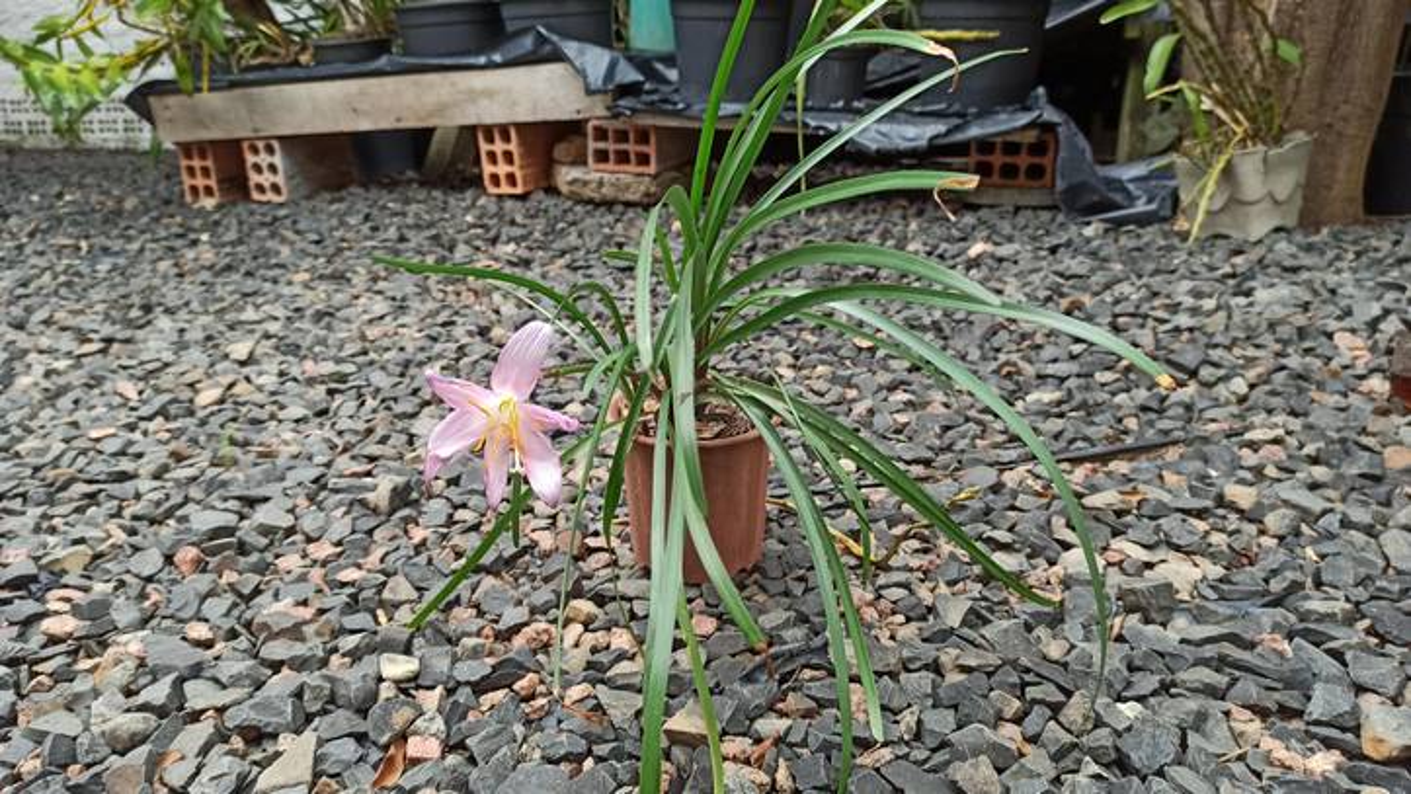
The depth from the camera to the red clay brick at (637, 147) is 225.0cm.
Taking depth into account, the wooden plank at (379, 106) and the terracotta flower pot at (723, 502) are 153.2cm apart.
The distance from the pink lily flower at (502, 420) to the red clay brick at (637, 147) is 135.5cm.
